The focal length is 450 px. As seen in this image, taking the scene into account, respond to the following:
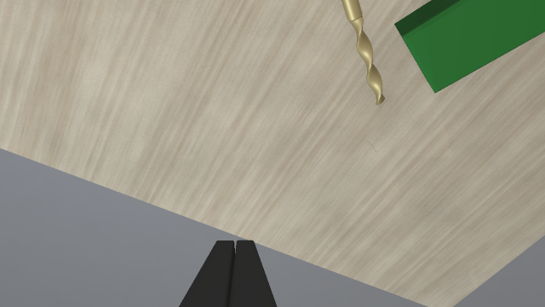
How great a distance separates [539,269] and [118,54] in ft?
4.546

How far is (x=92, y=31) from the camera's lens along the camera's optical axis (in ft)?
0.673

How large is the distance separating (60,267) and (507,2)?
4.363 ft

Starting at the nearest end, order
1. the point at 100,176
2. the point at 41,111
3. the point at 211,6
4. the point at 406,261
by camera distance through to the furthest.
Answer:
the point at 211,6, the point at 41,111, the point at 100,176, the point at 406,261

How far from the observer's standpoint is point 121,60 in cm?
21.3

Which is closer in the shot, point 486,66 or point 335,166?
point 486,66

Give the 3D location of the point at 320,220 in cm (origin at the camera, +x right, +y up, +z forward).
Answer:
(3.0, -4.1, 27.6)

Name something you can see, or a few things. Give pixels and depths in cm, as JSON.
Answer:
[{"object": "block", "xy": [467, 34], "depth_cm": 18.7}]

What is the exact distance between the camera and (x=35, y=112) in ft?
0.756

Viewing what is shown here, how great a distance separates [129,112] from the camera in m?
0.230

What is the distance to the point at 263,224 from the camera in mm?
278

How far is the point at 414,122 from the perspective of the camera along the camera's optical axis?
0.768 feet

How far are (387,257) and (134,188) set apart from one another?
0.167 metres

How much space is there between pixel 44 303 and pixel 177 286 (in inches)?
16.42

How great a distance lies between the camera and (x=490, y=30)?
0.611 ft

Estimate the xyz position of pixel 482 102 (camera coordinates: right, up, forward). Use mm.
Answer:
(107, 26, 227)

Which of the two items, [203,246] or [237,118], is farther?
[203,246]

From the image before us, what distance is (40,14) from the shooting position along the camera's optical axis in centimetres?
20.0
